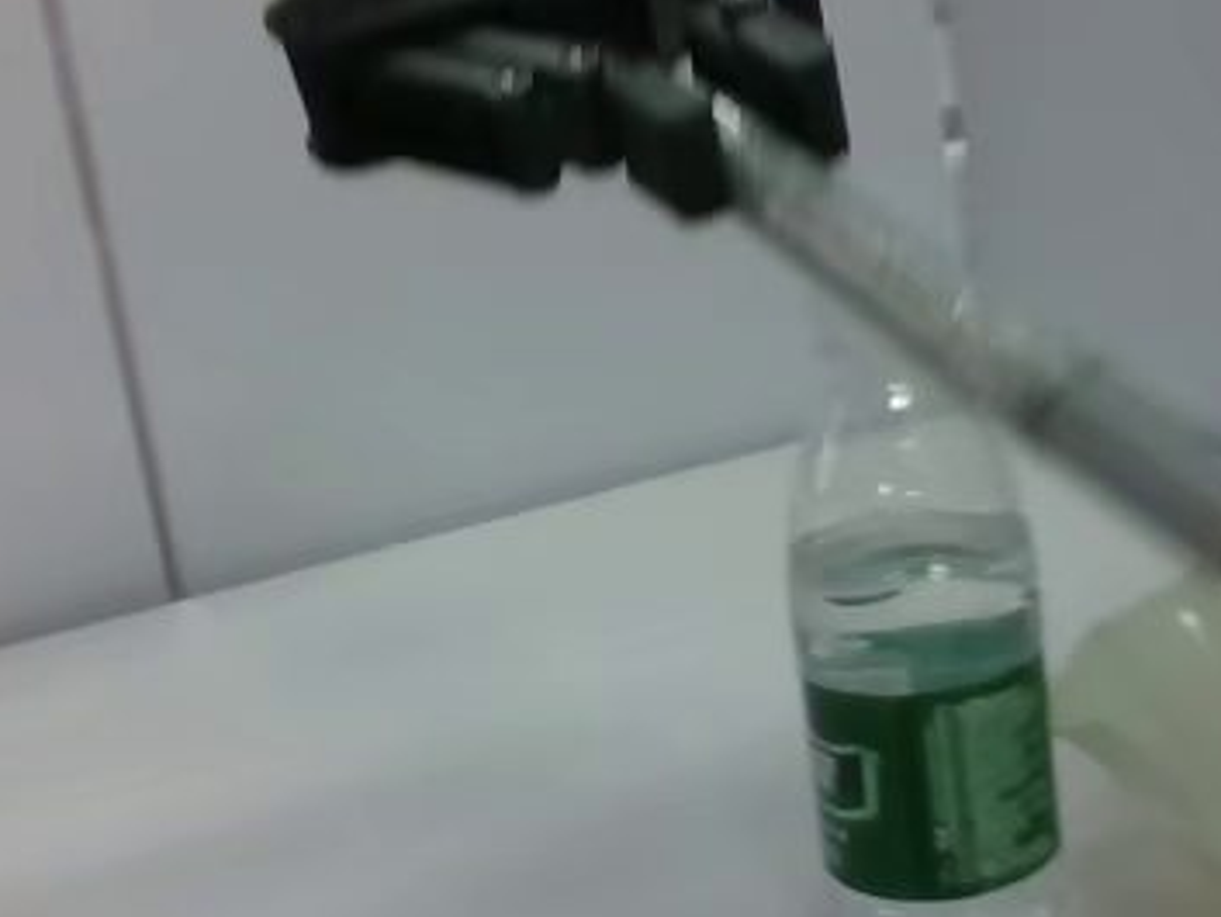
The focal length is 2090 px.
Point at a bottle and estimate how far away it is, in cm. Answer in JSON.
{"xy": [914, 607], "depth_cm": 48.0}
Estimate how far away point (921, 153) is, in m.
1.028
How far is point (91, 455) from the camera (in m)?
0.875
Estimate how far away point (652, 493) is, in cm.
95.9
